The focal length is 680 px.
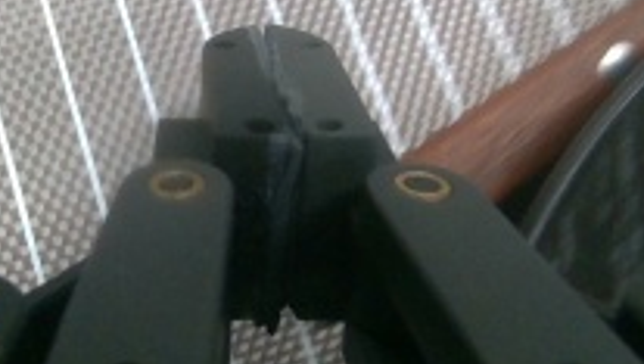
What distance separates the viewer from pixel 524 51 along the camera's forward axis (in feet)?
0.415

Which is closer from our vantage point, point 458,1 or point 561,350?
point 561,350

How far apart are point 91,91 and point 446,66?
0.062 meters

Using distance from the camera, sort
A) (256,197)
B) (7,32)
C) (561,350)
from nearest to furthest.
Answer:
(561,350) → (256,197) → (7,32)

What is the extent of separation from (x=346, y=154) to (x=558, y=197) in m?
0.033

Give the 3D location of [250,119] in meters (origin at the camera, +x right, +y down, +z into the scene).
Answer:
(-0.009, -0.008, 0.086)

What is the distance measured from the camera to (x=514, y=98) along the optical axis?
10.9 centimetres

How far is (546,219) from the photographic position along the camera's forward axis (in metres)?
0.099

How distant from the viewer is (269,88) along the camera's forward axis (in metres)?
0.093

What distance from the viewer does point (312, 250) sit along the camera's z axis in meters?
0.089

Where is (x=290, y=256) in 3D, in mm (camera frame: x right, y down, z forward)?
(-4, 10, 89)

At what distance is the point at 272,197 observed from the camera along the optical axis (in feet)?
0.281

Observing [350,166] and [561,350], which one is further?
[350,166]

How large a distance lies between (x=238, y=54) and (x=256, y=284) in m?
0.034

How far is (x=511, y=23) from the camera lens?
12.7 centimetres

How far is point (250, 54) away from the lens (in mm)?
100

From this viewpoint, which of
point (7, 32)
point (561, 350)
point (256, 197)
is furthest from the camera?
point (7, 32)

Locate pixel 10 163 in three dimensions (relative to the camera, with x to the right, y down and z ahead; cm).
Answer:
(-5.1, -0.3, 10.4)

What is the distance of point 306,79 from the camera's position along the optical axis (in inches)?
3.75

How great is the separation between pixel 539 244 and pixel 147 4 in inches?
2.84

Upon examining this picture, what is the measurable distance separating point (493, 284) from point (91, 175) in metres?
0.067

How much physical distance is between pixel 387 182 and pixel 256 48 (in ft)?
0.107
